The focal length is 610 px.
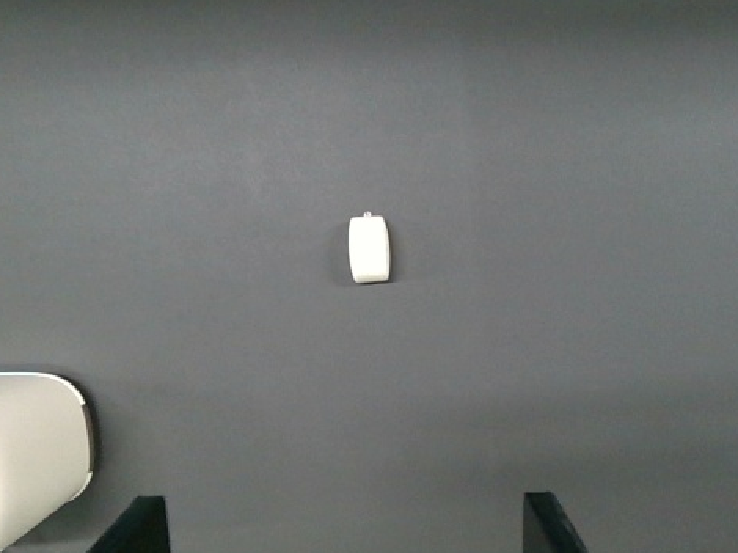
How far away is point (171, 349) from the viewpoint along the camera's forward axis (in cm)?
61.6

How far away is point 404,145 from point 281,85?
0.132 meters

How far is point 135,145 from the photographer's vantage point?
1.990 feet

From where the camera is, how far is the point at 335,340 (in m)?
0.609

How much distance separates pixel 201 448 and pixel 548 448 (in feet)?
1.162

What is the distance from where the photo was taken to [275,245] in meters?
0.607

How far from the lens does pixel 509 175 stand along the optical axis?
1.949 ft

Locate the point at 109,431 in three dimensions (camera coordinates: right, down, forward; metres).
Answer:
(-0.266, 0.159, 0.622)

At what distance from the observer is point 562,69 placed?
587 millimetres

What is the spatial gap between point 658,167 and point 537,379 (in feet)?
0.783

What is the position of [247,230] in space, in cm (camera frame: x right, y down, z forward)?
(-12.0, -4.5, 60.7)

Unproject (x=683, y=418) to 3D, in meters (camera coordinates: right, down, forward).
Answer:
(0.319, 0.144, 0.599)

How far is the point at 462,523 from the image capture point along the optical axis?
0.613 meters

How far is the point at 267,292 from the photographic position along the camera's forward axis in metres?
0.609

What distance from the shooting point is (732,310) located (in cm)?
59.2

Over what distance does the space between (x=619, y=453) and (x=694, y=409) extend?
88 millimetres

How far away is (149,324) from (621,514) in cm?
51.8

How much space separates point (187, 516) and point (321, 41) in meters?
0.496
